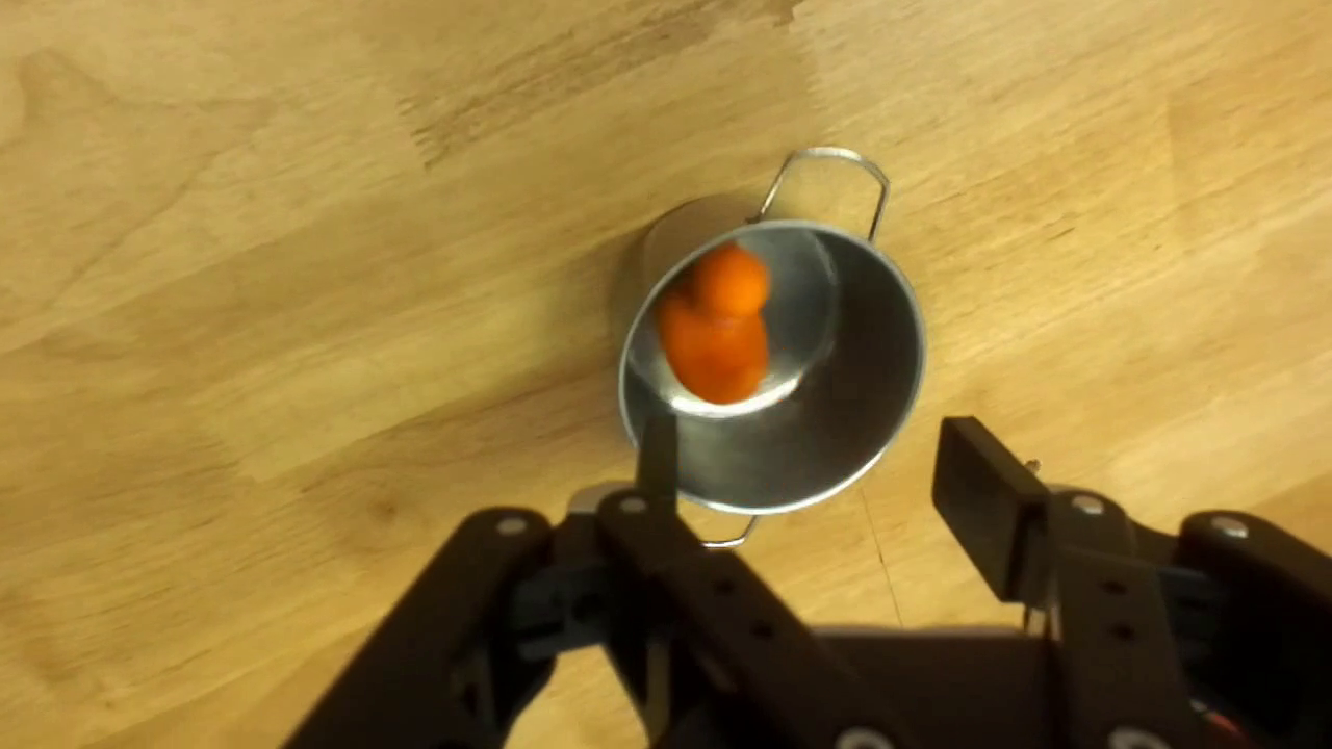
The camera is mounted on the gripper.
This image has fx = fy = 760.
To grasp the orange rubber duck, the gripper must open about 4 cm.
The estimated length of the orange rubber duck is 5 cm.
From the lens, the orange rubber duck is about 24 cm away.
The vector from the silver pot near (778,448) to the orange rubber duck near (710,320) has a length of 6 cm.
